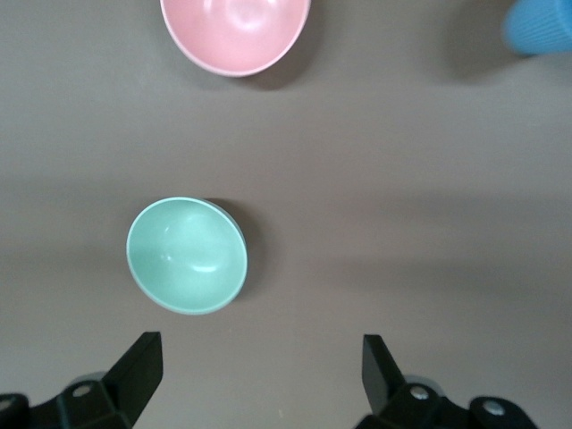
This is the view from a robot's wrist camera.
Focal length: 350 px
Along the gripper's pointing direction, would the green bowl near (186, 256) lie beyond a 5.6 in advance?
yes
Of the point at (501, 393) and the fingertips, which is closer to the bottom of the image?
The point at (501, 393) is closer to the bottom edge than the fingertips.
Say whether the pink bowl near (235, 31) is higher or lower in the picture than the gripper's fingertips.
In the picture, the pink bowl near (235, 31) appears higher than the gripper's fingertips.
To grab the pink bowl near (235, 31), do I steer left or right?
I'm going with left.
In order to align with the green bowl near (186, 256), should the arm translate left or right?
Left, that's it.
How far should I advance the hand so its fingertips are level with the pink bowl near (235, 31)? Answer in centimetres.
Close to 21.5 cm.
